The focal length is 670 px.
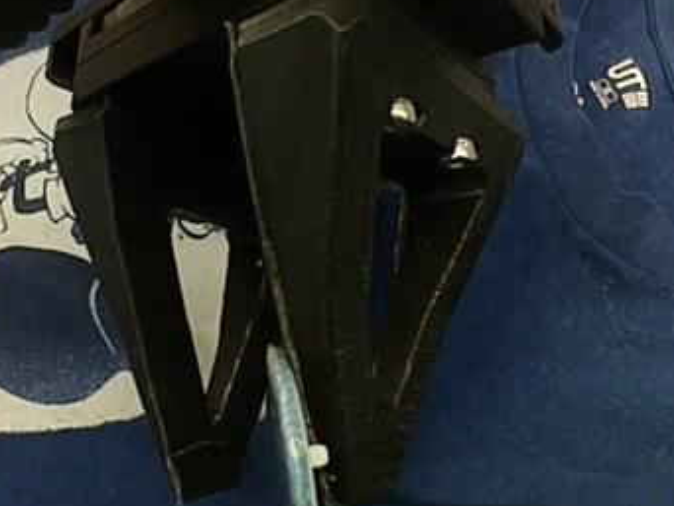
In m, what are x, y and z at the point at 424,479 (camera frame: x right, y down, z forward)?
(0.023, 0.058, 0.162)

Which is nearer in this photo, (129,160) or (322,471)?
(322,471)

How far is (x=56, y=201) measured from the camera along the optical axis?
0.722 feet

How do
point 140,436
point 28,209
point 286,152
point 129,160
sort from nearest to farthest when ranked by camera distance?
point 286,152 < point 129,160 < point 140,436 < point 28,209

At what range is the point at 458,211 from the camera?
125 millimetres

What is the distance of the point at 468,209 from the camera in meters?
0.124

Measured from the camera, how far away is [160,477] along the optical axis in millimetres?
172

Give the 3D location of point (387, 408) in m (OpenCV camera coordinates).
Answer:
(0.009, 0.027, 0.113)

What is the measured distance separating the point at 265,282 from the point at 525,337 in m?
0.075

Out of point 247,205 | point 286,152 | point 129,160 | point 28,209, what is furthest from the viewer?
point 28,209

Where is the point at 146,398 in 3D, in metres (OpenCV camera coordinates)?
(-0.036, 0.028, 0.121)

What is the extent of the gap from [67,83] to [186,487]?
0.304ft

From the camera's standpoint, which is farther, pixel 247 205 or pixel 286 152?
pixel 247 205

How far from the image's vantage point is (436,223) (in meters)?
0.127

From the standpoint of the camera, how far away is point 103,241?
122mm

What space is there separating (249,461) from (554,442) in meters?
0.079

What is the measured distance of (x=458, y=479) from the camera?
0.529 feet

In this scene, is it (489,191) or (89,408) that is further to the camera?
(89,408)

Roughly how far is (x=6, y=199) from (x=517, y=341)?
18.2cm

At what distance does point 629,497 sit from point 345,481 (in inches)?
3.71

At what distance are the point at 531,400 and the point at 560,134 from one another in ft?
0.288

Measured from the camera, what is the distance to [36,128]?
24.0 cm

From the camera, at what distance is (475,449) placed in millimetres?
164
